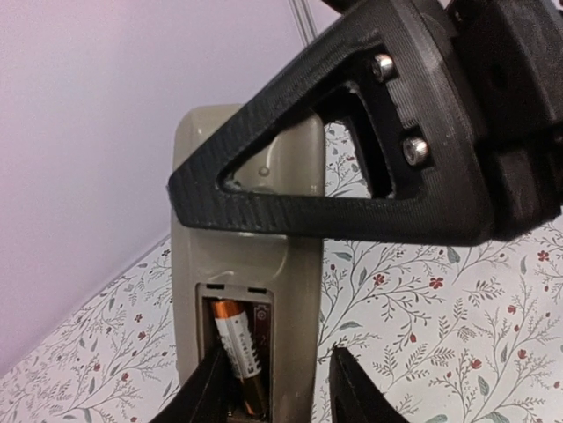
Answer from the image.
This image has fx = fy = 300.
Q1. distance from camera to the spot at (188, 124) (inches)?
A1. 4

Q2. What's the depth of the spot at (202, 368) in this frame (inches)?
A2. 3

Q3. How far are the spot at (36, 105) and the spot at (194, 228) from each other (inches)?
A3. 20

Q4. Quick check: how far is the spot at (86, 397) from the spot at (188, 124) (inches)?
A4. 20

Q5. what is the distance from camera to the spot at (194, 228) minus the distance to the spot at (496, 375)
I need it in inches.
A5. -5

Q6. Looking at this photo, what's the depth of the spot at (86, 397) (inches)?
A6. 14

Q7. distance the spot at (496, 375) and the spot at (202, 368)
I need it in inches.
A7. 12

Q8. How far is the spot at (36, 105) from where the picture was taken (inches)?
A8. 15

